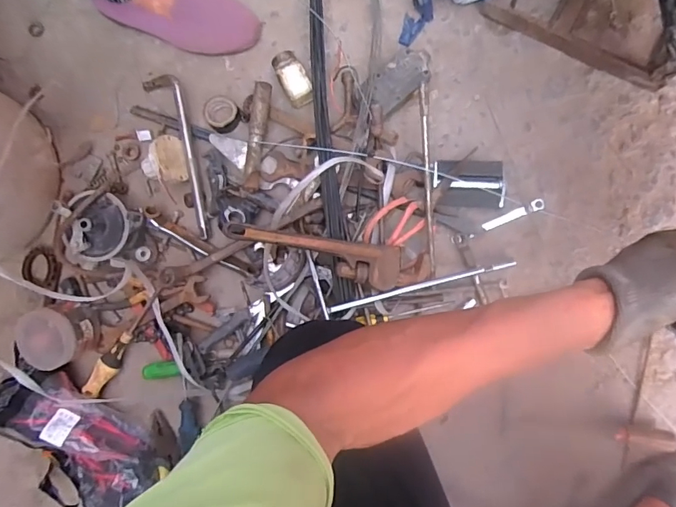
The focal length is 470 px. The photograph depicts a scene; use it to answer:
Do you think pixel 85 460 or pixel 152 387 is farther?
pixel 152 387

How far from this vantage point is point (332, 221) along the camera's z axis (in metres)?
0.654

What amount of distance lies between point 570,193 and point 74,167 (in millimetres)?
755

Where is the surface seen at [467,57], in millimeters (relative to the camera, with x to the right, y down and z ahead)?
(199, -303, 719)

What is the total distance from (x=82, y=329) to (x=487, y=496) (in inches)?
24.81

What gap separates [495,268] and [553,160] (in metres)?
0.189

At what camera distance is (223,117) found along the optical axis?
2.355ft

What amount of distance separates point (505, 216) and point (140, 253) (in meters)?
0.552

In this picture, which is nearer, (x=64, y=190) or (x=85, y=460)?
(x=85, y=460)

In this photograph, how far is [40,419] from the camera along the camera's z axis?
0.619 m

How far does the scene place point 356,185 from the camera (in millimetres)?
673

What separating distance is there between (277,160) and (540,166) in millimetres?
396

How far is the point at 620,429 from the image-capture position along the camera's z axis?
2.150ft

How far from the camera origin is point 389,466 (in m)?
0.395

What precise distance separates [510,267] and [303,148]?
13.76 inches

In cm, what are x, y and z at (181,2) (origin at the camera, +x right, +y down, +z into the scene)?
(-22.7, -36.4, 67.6)

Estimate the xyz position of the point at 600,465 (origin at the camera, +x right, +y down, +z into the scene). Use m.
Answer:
(0.367, 0.297, 0.652)

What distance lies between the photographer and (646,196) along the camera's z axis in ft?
2.285

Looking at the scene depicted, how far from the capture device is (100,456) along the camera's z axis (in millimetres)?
642

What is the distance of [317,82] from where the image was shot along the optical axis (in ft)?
2.208
